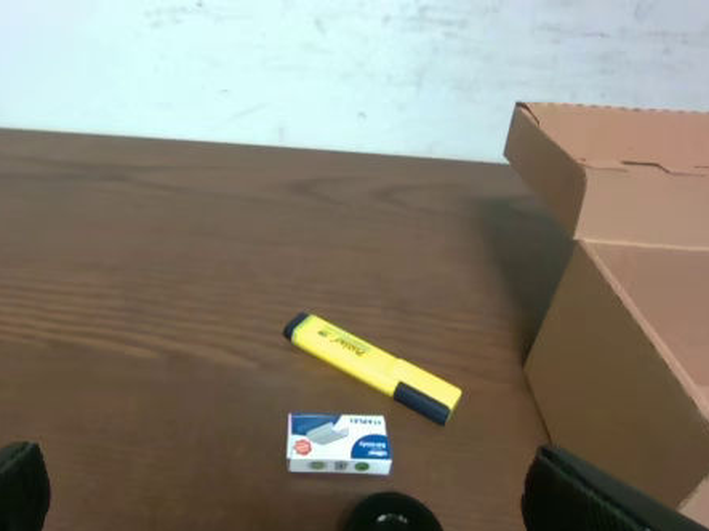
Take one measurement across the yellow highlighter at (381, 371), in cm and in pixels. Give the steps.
Physical size ≈ 11.4 cm
Edges: (288, 324), (454, 408)
Apparent size = √((454 - 288)² + (408 - 324)²) = 186 px
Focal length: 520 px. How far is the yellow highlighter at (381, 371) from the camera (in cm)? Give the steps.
Depth = focal length · physical size / apparent size = 520 · 11.4 / 186 = 31.9 cm
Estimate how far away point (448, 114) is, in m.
0.570
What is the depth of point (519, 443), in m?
0.290
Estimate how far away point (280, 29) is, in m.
0.536
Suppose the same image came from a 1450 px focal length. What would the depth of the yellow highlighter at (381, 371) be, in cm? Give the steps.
Depth = focal length · physical size / apparent size = 1450 · 11.4 / 186 = 88.9 cm
